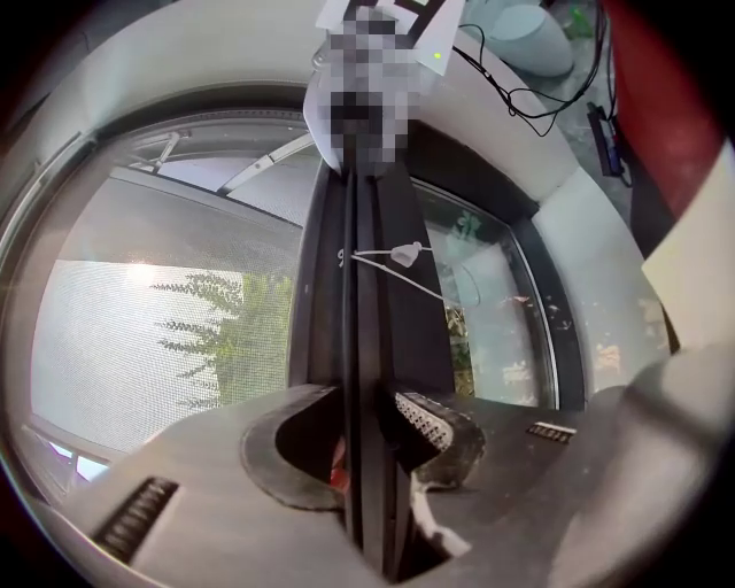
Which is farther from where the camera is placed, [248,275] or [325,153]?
[248,275]

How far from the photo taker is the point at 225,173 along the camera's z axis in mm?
319

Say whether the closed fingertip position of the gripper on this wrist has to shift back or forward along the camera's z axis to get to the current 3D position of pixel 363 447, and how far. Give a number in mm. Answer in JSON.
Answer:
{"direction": "back", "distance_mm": 21}

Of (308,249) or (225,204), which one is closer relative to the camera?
(308,249)

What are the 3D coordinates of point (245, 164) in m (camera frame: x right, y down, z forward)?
(-0.291, -0.314, 0.312)

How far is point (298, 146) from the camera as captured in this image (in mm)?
291

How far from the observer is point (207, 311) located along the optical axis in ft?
1.058

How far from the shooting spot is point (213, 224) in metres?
0.367

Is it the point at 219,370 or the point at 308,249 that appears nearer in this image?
the point at 308,249

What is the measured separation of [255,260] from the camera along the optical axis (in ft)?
1.393

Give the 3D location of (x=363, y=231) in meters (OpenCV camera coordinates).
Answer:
(-0.002, -0.050, 0.134)

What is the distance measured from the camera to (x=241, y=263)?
1.315 feet

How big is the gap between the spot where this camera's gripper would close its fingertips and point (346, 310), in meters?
0.047

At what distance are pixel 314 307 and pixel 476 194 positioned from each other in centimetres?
58.8

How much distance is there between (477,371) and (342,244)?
783 mm

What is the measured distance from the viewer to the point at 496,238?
57.9 centimetres

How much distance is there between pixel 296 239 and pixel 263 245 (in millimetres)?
105

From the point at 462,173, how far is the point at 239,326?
701mm

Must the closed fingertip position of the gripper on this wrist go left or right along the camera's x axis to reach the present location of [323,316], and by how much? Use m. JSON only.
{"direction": "left", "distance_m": 0.036}

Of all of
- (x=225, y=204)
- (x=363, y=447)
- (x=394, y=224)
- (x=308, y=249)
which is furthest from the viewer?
(x=225, y=204)

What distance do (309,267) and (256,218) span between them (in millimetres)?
468

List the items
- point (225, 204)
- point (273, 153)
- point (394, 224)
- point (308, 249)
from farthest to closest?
point (225, 204)
point (273, 153)
point (394, 224)
point (308, 249)

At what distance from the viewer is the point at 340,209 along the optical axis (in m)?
0.139

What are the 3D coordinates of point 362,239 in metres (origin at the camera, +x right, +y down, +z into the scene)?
(-0.003, -0.043, 0.132)

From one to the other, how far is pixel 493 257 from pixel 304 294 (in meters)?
0.753

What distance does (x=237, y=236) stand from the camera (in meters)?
0.407

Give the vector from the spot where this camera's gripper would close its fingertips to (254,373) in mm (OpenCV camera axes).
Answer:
(-259, 127, 223)
